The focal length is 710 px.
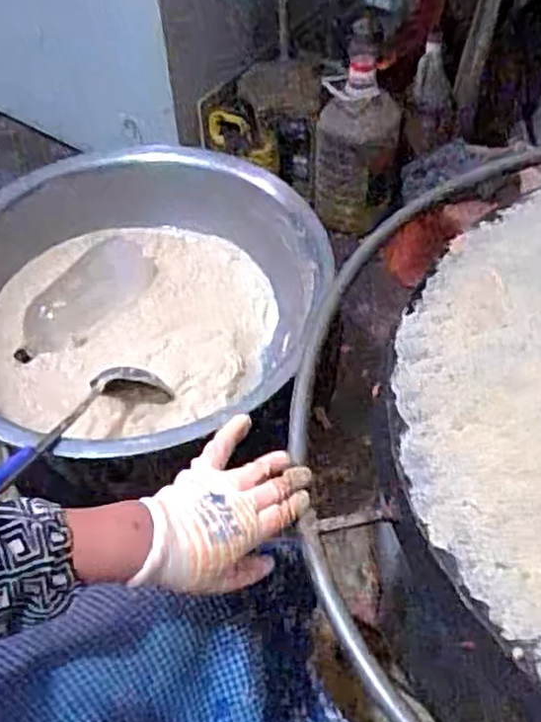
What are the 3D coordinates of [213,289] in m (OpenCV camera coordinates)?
(-0.087, -0.106, 1.089)

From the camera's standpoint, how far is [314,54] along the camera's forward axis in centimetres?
163.7

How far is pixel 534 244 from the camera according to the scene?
729 mm

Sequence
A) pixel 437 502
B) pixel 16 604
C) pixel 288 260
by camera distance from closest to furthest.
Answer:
pixel 16 604, pixel 437 502, pixel 288 260

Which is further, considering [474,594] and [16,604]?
[474,594]

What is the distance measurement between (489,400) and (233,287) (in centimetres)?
54.0

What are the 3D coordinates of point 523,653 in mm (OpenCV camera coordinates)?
(181, 209, 498)

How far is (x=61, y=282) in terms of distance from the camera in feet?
3.363

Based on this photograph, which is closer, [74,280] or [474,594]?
[474,594]

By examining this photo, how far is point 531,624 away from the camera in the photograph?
0.511m

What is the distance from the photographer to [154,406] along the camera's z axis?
0.939 meters

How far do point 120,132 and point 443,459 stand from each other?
1405 mm

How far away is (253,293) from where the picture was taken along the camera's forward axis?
1069 mm

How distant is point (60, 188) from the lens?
1147 mm

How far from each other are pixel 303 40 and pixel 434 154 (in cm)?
44.5

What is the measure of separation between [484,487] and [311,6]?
48.56 inches

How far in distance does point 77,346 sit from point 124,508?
53.4cm

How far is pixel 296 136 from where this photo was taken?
1.438 meters

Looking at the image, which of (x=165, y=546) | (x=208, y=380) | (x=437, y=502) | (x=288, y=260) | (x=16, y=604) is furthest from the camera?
(x=288, y=260)

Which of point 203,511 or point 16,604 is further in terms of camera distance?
point 203,511

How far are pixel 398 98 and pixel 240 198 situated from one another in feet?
1.482

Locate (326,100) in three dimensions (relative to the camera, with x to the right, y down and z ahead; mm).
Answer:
(102, -479, 1369)

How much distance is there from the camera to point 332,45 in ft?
5.268
